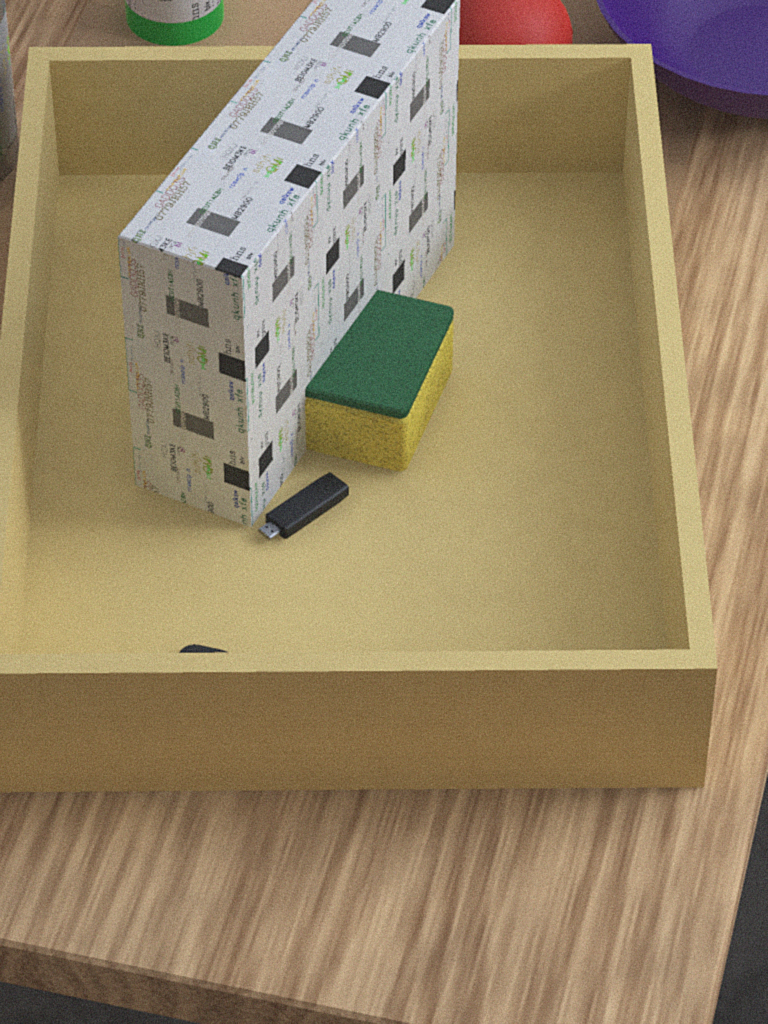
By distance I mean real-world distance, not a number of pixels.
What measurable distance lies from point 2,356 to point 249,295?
13.1 centimetres

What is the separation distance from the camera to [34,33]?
1.75 metres

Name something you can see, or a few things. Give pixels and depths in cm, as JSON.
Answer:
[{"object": "box", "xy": [285, 243], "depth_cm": 142.2}]

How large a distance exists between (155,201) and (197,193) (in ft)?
0.06

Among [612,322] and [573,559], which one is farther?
[612,322]

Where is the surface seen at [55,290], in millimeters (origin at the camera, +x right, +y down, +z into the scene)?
(-157, -106, 1606)

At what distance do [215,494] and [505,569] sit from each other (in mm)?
133

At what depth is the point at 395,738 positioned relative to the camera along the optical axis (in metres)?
1.37

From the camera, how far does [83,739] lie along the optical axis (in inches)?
54.04

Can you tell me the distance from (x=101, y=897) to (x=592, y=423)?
0.34m

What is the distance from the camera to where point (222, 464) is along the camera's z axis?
1.48 meters

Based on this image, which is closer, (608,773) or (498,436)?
(608,773)

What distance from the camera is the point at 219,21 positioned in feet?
5.74

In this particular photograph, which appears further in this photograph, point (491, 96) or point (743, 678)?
point (491, 96)

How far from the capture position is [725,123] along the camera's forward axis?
1.70 meters

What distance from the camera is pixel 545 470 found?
152.3 centimetres

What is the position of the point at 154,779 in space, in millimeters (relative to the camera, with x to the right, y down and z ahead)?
(-95, 111, 1392)

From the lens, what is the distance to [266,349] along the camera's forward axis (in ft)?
4.73
